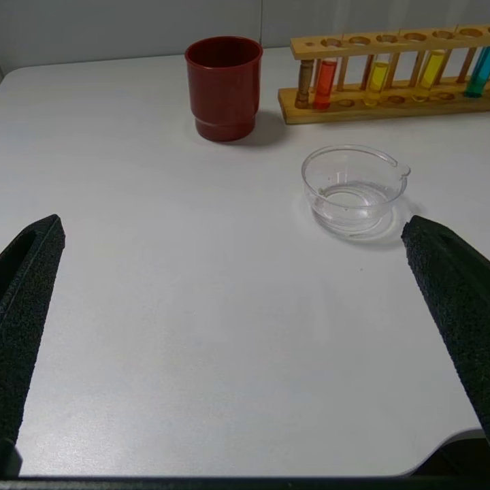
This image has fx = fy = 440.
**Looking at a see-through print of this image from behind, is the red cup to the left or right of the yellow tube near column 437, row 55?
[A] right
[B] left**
[A]

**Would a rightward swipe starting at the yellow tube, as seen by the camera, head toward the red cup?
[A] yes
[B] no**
[B]

